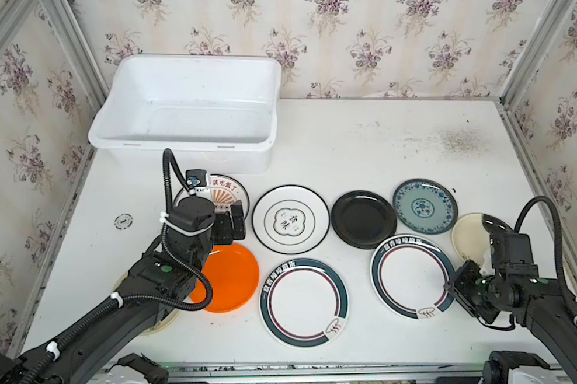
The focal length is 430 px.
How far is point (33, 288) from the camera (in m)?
0.92
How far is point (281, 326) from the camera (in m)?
0.83
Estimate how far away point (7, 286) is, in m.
0.85
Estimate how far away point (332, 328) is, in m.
0.82
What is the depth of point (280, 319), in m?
0.83
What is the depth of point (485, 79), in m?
1.26
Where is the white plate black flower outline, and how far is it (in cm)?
(288, 219), 98.2 cm
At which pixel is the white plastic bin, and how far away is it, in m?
(215, 115), 1.198 m
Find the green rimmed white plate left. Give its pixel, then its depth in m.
(304, 303), 0.855 m
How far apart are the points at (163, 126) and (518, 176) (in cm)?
93.9
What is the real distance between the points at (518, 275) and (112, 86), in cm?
97.0
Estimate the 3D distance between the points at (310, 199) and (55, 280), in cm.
57.5
